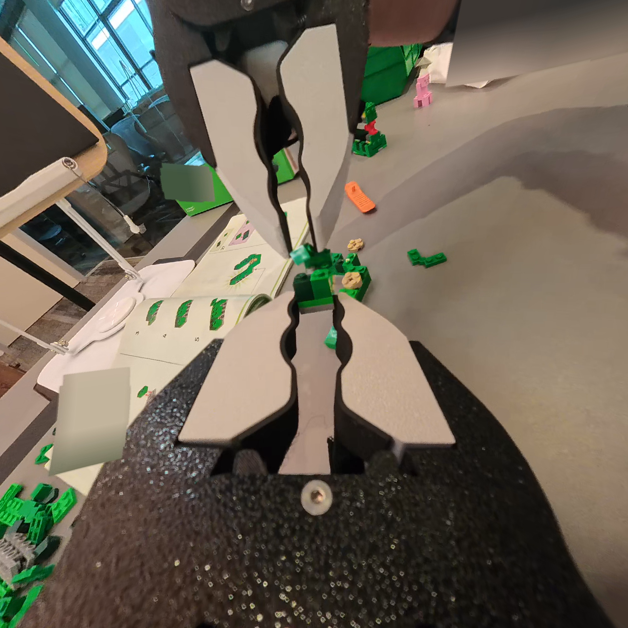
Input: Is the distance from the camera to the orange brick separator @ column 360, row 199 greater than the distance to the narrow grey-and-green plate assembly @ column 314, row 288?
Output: Yes
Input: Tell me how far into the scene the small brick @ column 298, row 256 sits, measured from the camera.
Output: 0.141 m
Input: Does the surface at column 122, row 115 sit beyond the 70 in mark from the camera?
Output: Yes
